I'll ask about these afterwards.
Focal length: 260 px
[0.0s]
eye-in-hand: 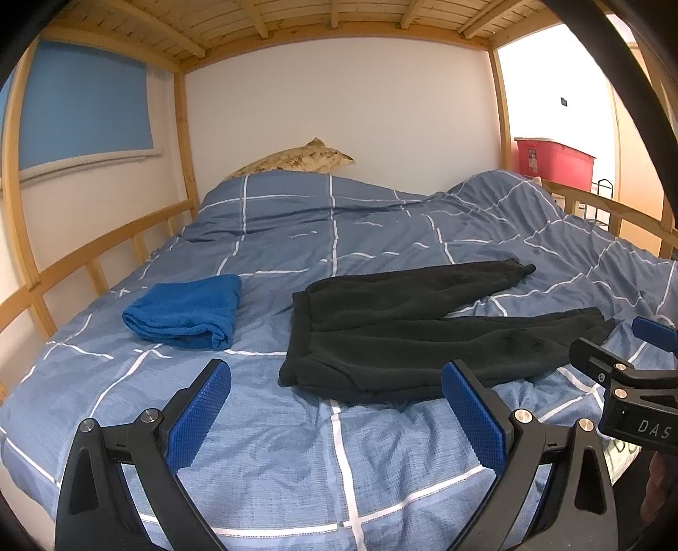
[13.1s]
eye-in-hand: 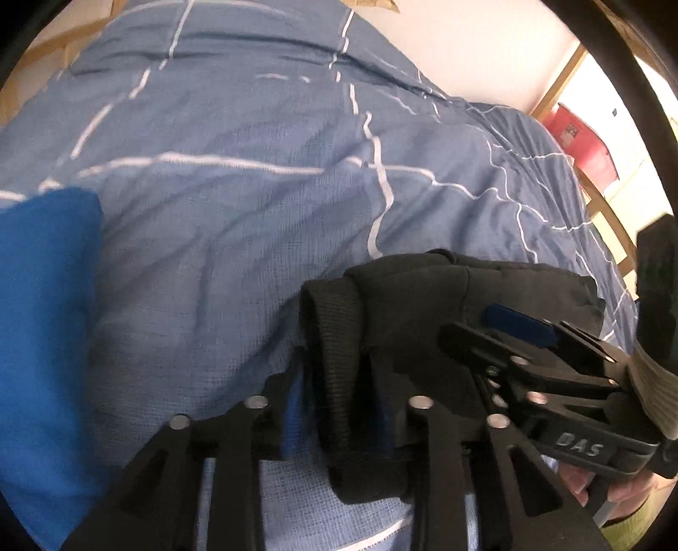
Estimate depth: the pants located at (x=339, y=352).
106 millimeters
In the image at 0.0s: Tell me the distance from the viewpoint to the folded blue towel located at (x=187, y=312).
422 millimeters
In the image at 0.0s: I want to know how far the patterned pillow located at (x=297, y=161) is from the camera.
983 millimeters
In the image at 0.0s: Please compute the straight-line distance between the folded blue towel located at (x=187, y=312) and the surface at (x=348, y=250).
418 millimeters
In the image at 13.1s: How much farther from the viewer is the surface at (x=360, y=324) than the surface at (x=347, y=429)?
24 millimeters
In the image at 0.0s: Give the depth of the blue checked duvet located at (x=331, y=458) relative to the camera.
206 millimeters
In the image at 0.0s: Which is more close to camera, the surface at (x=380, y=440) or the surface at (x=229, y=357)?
the surface at (x=380, y=440)
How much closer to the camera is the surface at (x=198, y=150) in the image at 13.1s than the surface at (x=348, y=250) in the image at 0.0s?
499 millimeters
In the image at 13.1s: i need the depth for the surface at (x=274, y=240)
174 millimeters
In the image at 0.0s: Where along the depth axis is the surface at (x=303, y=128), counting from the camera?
1196 millimeters
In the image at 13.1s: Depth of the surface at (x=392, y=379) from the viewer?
90 millimeters
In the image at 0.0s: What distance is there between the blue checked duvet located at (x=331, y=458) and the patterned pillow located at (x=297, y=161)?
1045 millimeters
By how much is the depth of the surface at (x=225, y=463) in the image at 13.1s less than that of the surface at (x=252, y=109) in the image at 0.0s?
1081 millimeters
